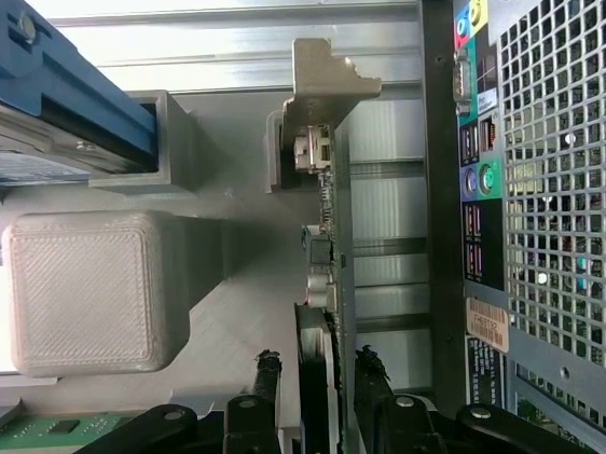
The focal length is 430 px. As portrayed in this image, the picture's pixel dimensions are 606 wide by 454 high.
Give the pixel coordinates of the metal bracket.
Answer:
(317, 85)

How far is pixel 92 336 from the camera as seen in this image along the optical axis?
70mm

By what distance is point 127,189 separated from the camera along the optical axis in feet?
0.606

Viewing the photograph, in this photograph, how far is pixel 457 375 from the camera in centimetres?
20.4

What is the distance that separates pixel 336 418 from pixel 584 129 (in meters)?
0.114

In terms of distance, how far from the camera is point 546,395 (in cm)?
17.0

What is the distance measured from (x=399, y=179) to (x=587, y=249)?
10.8 cm

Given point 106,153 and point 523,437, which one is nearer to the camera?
point 523,437

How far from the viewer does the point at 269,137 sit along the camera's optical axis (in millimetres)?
172

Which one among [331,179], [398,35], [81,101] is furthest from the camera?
[398,35]

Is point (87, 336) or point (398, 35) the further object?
point (398, 35)

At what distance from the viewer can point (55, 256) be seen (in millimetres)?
70

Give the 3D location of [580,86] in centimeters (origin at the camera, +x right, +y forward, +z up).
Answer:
(7.8, 12.1, 4.0)

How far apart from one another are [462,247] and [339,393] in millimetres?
100

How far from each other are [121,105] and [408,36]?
0.489ft

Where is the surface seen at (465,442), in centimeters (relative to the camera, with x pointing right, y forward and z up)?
(3.6, 9.3, -4.8)

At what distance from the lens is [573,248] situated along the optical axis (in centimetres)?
12.6

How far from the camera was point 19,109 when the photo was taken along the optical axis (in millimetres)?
89
